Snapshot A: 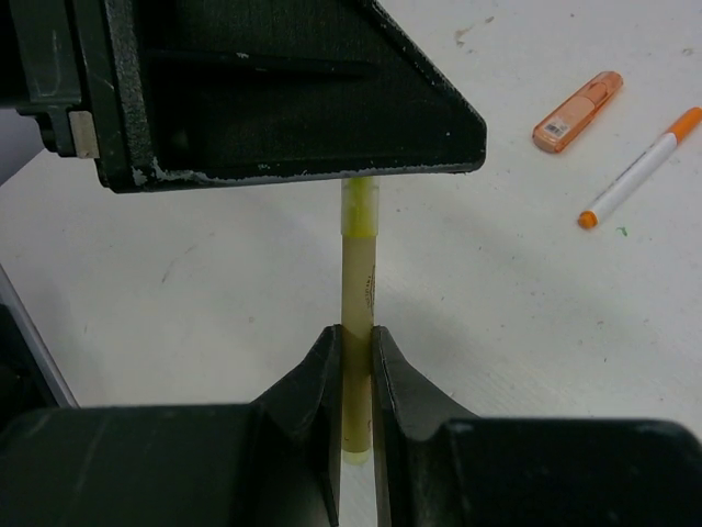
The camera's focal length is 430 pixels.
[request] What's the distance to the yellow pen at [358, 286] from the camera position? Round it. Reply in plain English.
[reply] The yellow pen at [358, 286] sits 14 centimeters from the camera.
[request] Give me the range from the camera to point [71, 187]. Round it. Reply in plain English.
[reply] Looking through the camera, point [71, 187] is about 45 centimeters away.
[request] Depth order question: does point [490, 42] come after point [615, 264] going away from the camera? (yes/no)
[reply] yes
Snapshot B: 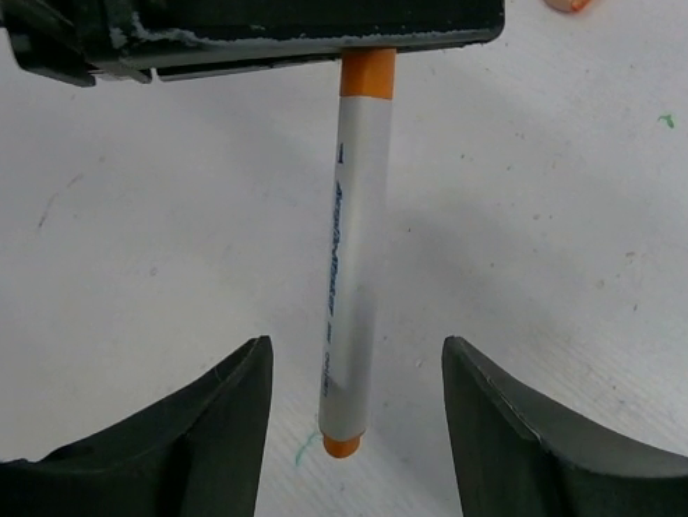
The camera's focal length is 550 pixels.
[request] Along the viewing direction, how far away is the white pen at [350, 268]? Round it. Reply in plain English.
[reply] The white pen at [350, 268] lies at roughly 13 centimeters from the camera.
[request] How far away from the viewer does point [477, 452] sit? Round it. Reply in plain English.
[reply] The camera depth at point [477, 452] is 10 centimeters.
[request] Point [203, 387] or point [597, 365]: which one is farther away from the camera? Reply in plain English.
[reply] Looking at point [203, 387] and point [597, 365], the one further back is point [597, 365].
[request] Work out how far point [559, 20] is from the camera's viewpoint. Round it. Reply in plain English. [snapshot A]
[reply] Seen from the camera, point [559, 20] lies at a depth of 38 centimeters.
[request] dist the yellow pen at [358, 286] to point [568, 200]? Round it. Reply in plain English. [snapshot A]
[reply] From the yellow pen at [358, 286] to point [568, 200] it is 24 centimeters.
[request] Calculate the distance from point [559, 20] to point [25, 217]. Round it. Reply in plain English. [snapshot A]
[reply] As the crow flies, point [559, 20] to point [25, 217] is 56 centimeters.
